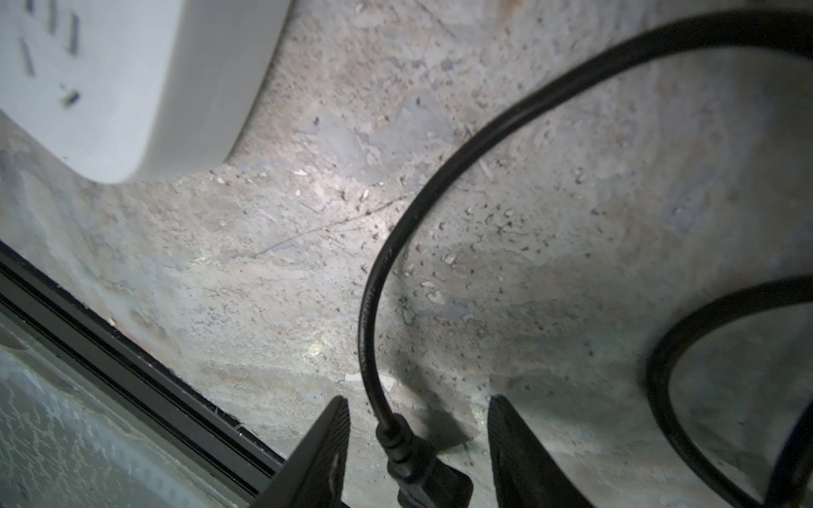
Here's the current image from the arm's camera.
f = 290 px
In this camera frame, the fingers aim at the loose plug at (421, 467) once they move down.
